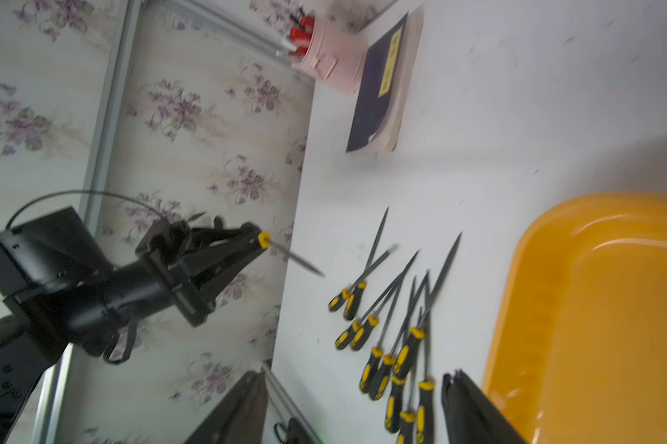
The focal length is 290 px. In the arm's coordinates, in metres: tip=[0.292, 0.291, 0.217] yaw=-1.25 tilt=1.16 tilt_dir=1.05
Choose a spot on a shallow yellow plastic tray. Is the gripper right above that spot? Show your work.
Shallow yellow plastic tray: at (623, 373)
Spot straight below the gripper: (599, 350)
Error right in the image ≈ 0.009 m
Error up in the image ≈ -0.014 m
Image right, in the arm's axes = (cos(yaw), sin(yaw)) = (cos(-1.25), sin(-1.25)) = (0.315, -0.949)
Image up, in the arm's axes = (-sin(yaw), cos(yaw)) = (0.949, 0.315)
Move = error right × image right + error up × image up = 0.009 × (0.315, -0.949) + (-0.014) × (0.949, 0.315) = (-0.010, -0.013) m
Goal = tip + move = (0.292, 0.291) + (-0.010, -0.013) = (0.282, 0.278) m
Length of the move = √((-0.010)² + (-0.013)²) = 0.016 m
Lined up (within 0.02 m)? 0.016 < 0.02, so yes
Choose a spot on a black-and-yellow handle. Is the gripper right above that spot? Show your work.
Black-and-yellow handle: at (425, 433)
Spot straight below the gripper: (599, 350)
Error right in the image ≈ -0.160 m
Error up in the image ≈ -0.089 m
Image right, in the arm's axes = (cos(yaw), sin(yaw)) = (cos(-1.25), sin(-1.25)) = (0.315, -0.949)
Image up, in the arm's axes = (-sin(yaw), cos(yaw)) = (0.949, 0.315)
Move = error right × image right + error up × image up = -0.160 × (0.315, -0.949) + (-0.089) × (0.949, 0.315) = (-0.135, 0.124) m
Goal = tip + move = (0.292, 0.291) + (-0.135, 0.124) = (0.157, 0.415) m
Length of the move = √((-0.135)² + 0.124²) = 0.183 m
Lined up (within 0.02 m)? 0.183 ≥ 0.02, so no
